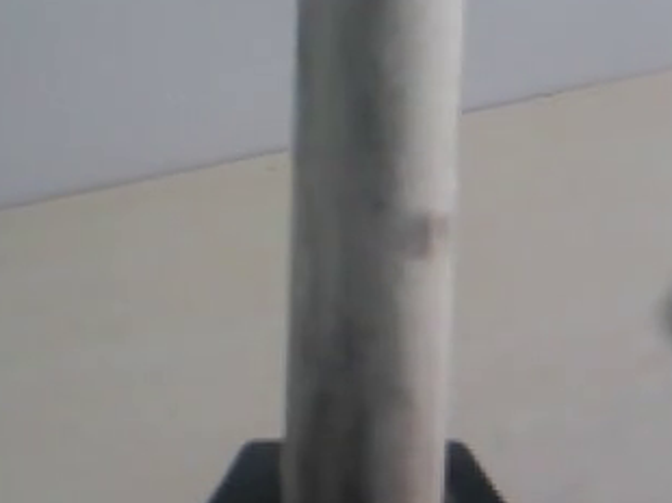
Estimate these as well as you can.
Query: I'd like the distance from the camera to the held drumstick at 380,152. Give it in meters. Leave out the unit.
Result: 0.08
Query: Please compare the point at 194,393 and the point at 321,94 and say which is nearer to the camera.
Result: point at 321,94
Query: I want to know how far the held drumstick at 380,152 is from the point at 592,471. Give it in meters. Leave out the unit.
Result: 0.41
Query: Looking at this photo, is the point at 562,57 farther from the camera than the point at 224,300?
Result: Yes
Query: How far is the point at 224,300 to the point at 14,55 in meters? Leave out the unit.
Result: 0.15
